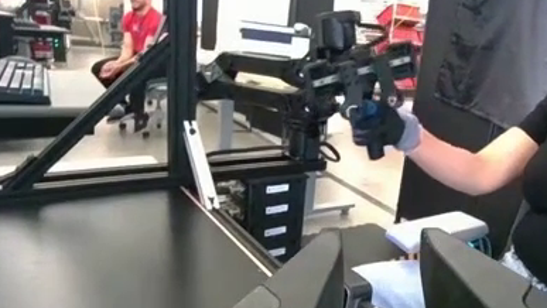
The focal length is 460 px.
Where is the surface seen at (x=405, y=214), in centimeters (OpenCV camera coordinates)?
(82.0, 37.5, 276.2)

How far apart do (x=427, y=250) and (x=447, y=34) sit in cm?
257.6

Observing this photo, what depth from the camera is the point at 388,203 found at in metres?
3.185

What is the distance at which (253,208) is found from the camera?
0.867 m

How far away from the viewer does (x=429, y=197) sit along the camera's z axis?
8.421ft

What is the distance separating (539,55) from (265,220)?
1759 mm

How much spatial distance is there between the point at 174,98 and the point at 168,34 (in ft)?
0.315

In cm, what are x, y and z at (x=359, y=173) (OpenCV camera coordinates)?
(69.7, 15.4, 362.5)

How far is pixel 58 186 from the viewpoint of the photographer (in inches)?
27.17

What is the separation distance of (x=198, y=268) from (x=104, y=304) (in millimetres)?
101

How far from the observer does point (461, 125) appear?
7.758 ft

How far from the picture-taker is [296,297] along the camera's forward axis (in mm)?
69

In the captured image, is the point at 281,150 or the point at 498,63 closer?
the point at 281,150

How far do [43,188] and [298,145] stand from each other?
0.428 meters

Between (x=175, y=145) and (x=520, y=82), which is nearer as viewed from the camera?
(x=175, y=145)

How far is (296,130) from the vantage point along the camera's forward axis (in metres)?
0.884

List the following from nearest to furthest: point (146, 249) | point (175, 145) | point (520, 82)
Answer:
1. point (146, 249)
2. point (175, 145)
3. point (520, 82)

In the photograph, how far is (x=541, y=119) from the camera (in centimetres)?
77.3

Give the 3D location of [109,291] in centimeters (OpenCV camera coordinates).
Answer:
(-15.6, 13.3, 46.4)

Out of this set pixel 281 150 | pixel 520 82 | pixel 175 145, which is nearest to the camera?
pixel 175 145

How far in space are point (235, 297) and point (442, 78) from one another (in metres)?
2.285

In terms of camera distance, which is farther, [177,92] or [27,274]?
[177,92]

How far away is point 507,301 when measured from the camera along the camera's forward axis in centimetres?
6.3
